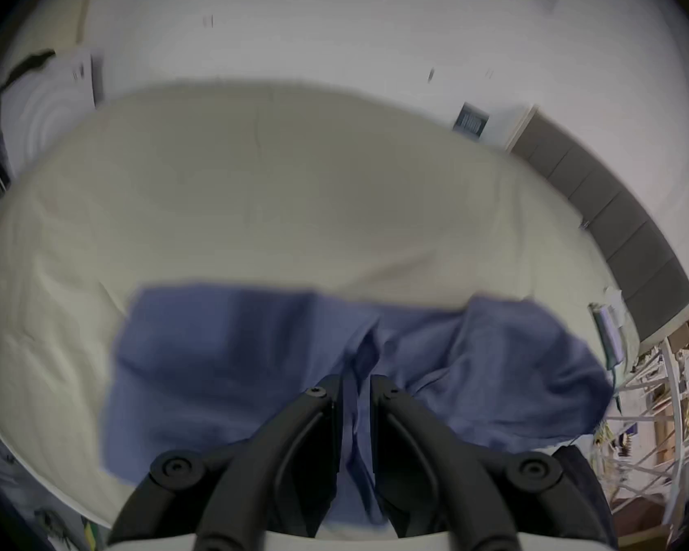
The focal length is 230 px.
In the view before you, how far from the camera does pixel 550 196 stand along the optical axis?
644mm

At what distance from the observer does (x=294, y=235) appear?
0.225 meters

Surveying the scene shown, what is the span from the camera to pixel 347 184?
11.72 inches

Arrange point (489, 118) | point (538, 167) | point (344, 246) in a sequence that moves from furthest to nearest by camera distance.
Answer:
point (489, 118) > point (538, 167) > point (344, 246)

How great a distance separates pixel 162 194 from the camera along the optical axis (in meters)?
0.215

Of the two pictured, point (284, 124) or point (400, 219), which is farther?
point (284, 124)

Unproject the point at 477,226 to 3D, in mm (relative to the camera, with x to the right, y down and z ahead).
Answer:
(217, -81, 332)

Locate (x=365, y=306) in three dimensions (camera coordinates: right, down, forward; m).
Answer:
(0.018, 0.026, 0.196)

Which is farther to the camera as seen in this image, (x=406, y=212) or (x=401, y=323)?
(x=406, y=212)

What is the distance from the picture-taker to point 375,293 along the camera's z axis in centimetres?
21.0

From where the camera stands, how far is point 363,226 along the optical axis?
0.843ft

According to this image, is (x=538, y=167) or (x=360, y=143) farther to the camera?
(x=538, y=167)

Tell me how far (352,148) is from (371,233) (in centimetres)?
21.3

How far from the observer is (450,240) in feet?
0.939

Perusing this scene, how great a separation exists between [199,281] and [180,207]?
0.348ft

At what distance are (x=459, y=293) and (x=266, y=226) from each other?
218 millimetres

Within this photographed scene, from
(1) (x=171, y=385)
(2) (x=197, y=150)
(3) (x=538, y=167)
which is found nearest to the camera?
(1) (x=171, y=385)

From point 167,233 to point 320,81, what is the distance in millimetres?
984

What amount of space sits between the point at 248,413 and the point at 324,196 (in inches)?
9.42

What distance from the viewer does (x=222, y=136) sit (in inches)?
12.26

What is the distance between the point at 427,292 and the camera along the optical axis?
22.6cm

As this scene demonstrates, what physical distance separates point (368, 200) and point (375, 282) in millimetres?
126

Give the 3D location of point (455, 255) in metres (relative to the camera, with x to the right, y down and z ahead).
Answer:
(0.140, -0.025, 0.271)
